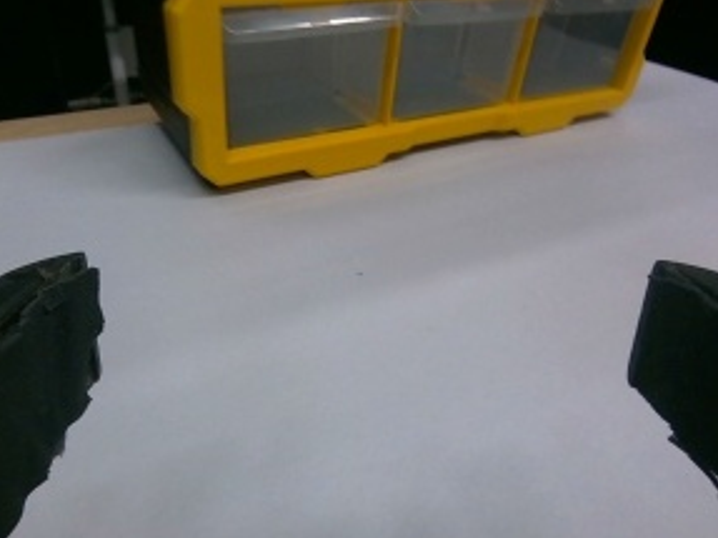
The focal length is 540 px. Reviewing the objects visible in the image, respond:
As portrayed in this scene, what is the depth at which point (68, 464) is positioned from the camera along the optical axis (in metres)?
0.176

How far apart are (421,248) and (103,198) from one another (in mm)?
186

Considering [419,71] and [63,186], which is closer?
[63,186]

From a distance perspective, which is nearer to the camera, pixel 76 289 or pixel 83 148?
pixel 76 289

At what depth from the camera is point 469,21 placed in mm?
352

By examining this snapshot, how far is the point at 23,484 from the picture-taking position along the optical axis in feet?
0.219

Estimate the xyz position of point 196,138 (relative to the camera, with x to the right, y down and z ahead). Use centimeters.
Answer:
(-9.3, -7.4, 30.1)

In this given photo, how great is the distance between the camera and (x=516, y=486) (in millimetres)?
195

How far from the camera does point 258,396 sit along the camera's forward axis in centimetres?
21.0

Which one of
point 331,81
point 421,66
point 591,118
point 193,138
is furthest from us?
point 591,118

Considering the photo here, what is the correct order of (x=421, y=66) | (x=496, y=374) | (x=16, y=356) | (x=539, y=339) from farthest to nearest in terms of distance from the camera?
1. (x=421, y=66)
2. (x=539, y=339)
3. (x=496, y=374)
4. (x=16, y=356)

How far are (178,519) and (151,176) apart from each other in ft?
0.747

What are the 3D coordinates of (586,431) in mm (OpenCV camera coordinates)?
(87, 63, 218)

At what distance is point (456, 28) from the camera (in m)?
0.362

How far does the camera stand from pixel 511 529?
18.2 cm

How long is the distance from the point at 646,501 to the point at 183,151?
304 mm

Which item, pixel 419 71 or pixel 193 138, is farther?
pixel 419 71

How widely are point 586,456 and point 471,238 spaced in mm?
139

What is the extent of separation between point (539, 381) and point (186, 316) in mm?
155

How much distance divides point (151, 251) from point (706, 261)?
0.307 metres

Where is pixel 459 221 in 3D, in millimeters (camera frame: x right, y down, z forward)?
(59, -28, 329)

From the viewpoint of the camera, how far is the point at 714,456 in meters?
0.078

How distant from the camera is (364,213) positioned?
1.063ft
